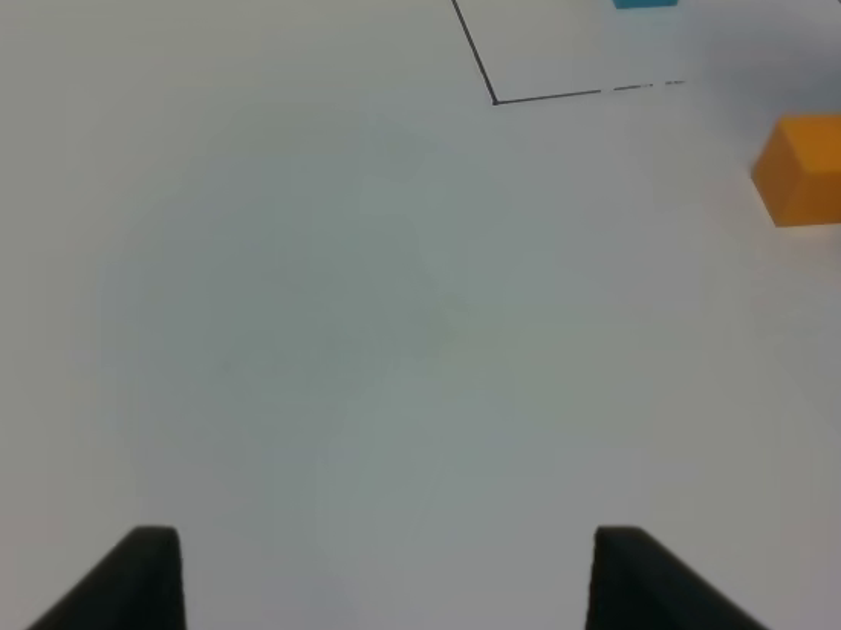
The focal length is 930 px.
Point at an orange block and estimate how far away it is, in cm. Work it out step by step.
Position in the image: (803, 165)
Endpoints: (800, 116), (800, 224)
Apparent span = 224 - 116 = 108 px
Physical span ≈ 4.3 cm
Depth = focal length · physical span / apparent span = 930 · 4.3 / 108 = 37.0 cm
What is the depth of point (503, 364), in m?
0.337
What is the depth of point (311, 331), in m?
0.347
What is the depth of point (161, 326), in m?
0.349
